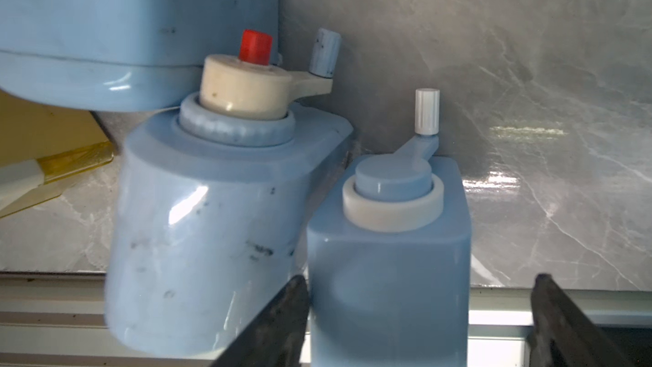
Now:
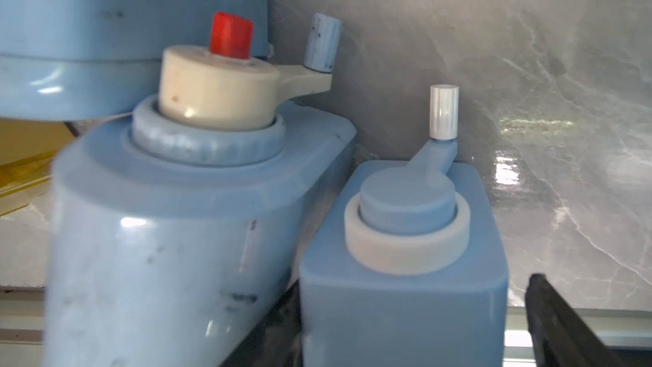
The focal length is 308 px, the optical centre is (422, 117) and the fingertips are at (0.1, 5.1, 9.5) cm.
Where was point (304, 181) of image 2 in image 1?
[311, 162]
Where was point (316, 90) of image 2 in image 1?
[319, 92]
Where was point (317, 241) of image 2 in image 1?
[320, 209]
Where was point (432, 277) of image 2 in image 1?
[411, 234]
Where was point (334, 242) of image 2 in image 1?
[334, 211]
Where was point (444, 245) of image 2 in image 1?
[422, 210]
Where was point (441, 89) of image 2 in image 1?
[424, 92]
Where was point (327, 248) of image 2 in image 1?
[329, 215]
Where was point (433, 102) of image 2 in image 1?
[418, 103]
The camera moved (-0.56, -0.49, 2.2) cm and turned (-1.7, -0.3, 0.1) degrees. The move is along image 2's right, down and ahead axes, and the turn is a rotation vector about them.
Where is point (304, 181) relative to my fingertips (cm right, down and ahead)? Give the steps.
Match in image 1: (311, 162)
Lens distortion: small
Without the rotation = (311, 162) rotated by (1.7, 0.3, -0.1) degrees = (313, 153)
Disparity in y = 153 − 181 = -28 px
Pixels from centre = 153 − 117 = 36 px
Depth = (focal length × move down − pixels from centre × move ahead) / disparity = (308 × (-0.49) − 36 × 2.2) / (-28) = (-150.92 − 79.2) / (-28) = -230.12 / (-28) = 8.2 cm
Right of the camera = (x − centre x) × depth / focal length = (304 − 422) × 8.2 / 308 = -3.1 cm
Down from the camera = (y − centre y) × depth / focal length = (181 − 117) × 8.2 / 308 = 1.7 cm
From the fingertips = (right, down, depth) − fingertips = (-3.1, 1.7, 8.2) − (0.1, 5.1, 9.5) = (-3.2, -3.4, -1.3) cm
Between the fingers? no
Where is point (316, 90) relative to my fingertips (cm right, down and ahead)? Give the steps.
Match in image 1: (319, 92)
Lens distortion: small
Without the rotation = (319, 92) rotated by (1.7, 0.3, -0.1) degrees = (320, 83)
Disparity in y = 83 − 90 = -7 px, too small to triangulate
Depth ≈ 11.5 cm
Right of the camera = (x − centre x) × depth / focal length = (316 − 422) × 11.5 / 308 = -4.0 cm
Down from the camera = (y − centre y) × depth / focal length = (90 − 117) × 11.5 / 308 = -1.0 cm
From the fingertips = (right, down, depth) − fingertips = (-4.0, -1.0, 11.5) − (0.1, 5.1, 9.5) = (-4.1, -6.1, 2.0) cm
Between the fingers? no
